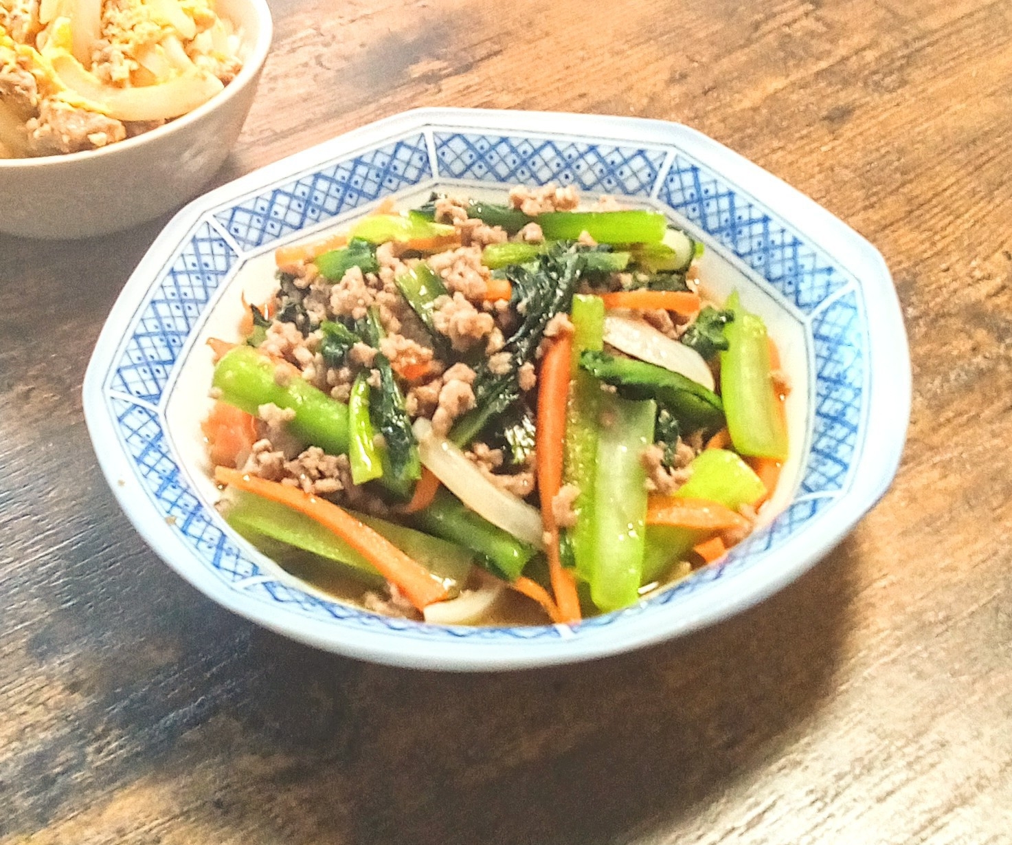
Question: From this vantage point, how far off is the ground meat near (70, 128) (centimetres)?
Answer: About 33 cm

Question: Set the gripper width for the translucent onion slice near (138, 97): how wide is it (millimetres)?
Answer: About 8 mm

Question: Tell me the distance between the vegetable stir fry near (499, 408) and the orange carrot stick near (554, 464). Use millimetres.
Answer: About 18 mm

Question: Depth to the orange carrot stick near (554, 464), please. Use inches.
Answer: About 12 in

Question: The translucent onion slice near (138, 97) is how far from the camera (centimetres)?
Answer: About 34 cm

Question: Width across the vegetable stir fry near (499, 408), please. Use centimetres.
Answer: About 13 cm

